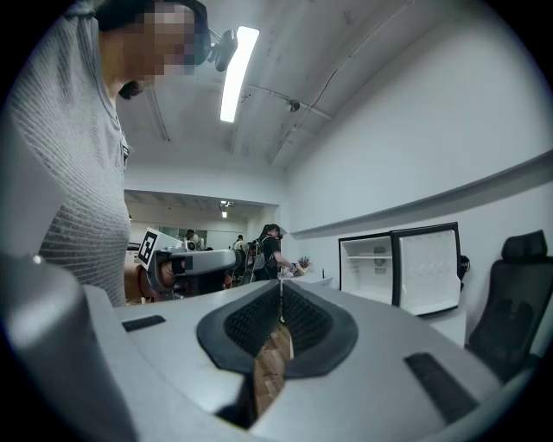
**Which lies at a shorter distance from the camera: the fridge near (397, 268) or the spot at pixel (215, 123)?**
The fridge near (397, 268) sits closer.

